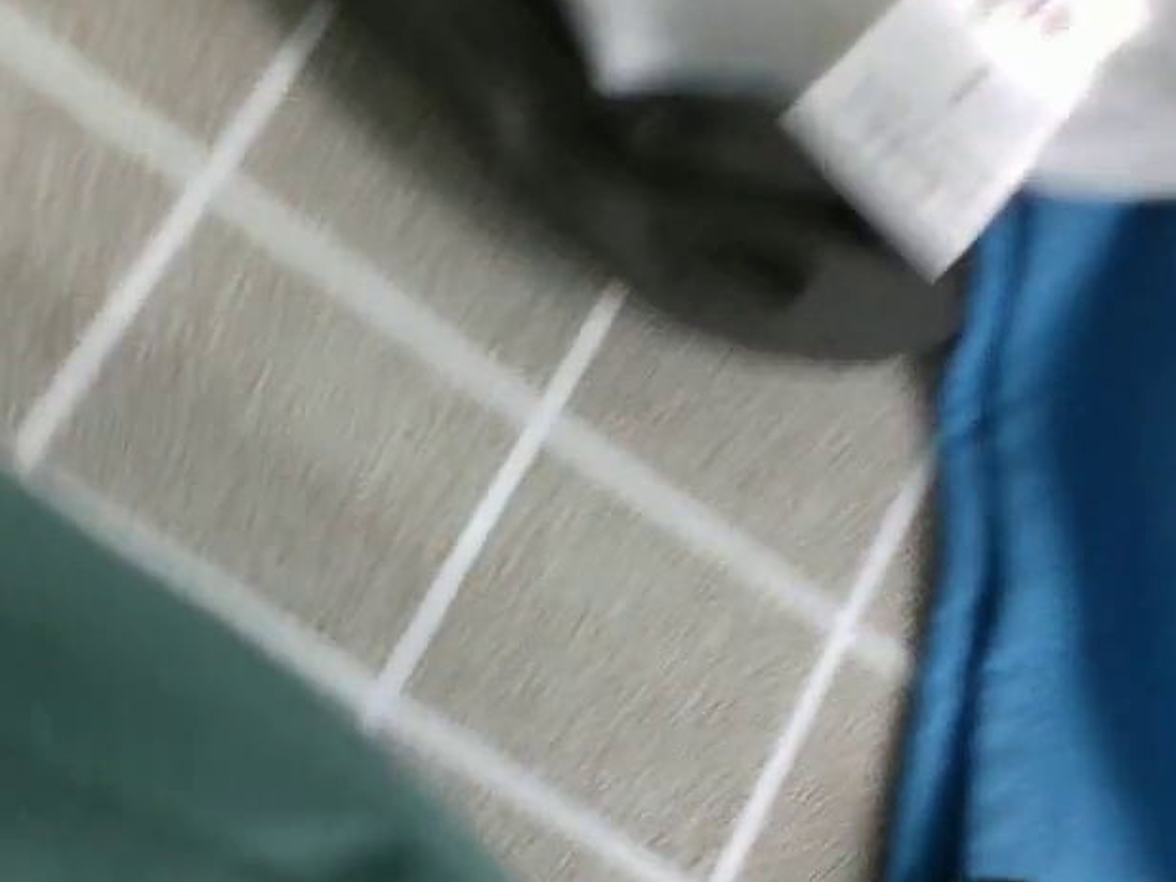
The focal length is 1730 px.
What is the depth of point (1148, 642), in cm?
25.6
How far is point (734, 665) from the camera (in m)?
0.243
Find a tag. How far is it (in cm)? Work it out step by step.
Pixel: (926, 117)
Edges: (884, 16), (1039, 154)
Span in pixels = sqrt((1039 - 884)**2 + (154 - 16)**2) = 208 px
Actual span ~ 2.6 cm
Depth = focal length * actual span / span in pixels = 1730 * 2.6 / 208 = 21.6 cm
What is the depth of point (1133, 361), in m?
0.253
